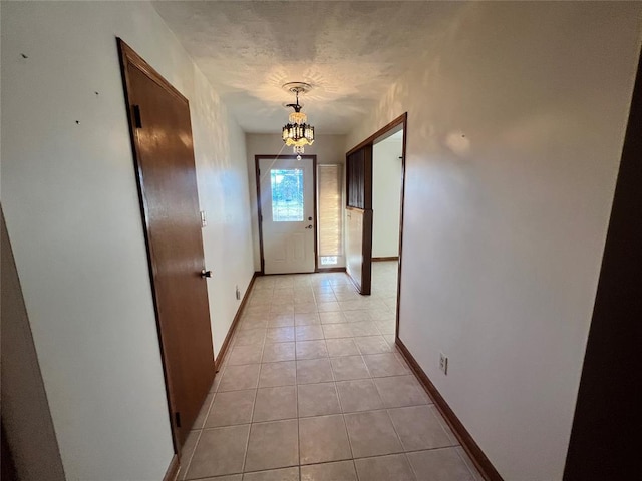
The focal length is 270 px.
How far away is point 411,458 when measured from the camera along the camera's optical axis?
4.68 feet

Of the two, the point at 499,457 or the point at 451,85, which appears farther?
the point at 451,85

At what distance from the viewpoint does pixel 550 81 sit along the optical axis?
93 centimetres

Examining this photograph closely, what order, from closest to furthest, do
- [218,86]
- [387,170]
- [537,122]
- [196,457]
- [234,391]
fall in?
1. [537,122]
2. [196,457]
3. [234,391]
4. [218,86]
5. [387,170]

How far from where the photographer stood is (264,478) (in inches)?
52.6

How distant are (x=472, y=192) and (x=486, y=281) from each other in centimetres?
44

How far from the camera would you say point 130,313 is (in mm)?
1059

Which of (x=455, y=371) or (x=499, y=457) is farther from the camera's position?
(x=455, y=371)

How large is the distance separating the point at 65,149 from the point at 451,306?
1.83 meters

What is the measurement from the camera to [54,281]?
71cm

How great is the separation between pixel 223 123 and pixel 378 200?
3.34m

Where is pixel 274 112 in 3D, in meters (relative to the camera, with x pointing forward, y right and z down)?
(3.04, -0.53, -1.46)

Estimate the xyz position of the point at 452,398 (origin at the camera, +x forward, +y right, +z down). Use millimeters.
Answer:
(1606, 795, 952)

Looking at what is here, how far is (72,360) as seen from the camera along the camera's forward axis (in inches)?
29.9

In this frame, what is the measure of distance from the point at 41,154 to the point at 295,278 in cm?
387

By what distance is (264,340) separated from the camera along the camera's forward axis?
2.59 metres

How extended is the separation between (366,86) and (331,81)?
0.33 metres

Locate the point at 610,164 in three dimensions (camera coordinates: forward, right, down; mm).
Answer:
(755, 820, -215)

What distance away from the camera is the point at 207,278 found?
2.00m

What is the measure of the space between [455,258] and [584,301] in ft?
2.27

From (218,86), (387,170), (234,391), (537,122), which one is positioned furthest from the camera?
(387,170)

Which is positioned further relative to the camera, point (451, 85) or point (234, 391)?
point (234, 391)

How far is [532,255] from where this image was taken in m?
1.03
